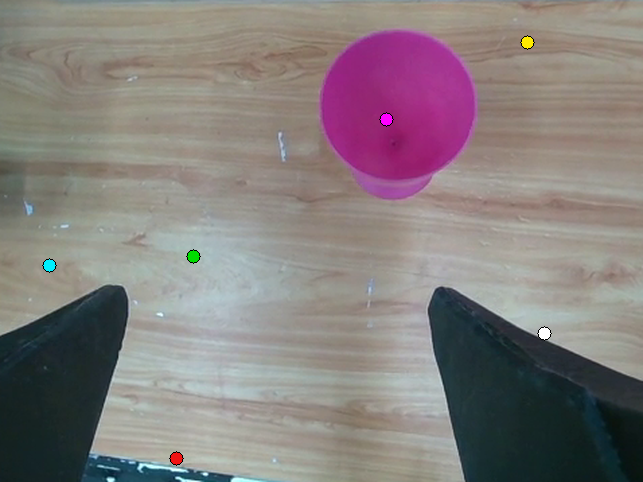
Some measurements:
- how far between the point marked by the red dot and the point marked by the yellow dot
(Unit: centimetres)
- 47.1 centimeters
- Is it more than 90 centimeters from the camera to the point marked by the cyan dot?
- no
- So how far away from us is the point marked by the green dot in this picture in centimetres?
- 46.8 centimeters
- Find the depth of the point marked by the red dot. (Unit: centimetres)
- 47.1 centimeters
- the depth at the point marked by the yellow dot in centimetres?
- 43.2 centimeters
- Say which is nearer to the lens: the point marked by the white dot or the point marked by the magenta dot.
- the point marked by the magenta dot
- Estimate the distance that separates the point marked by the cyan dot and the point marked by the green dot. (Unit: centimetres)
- 14.5 centimeters
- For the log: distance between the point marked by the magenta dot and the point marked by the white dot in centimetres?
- 21.9 centimeters
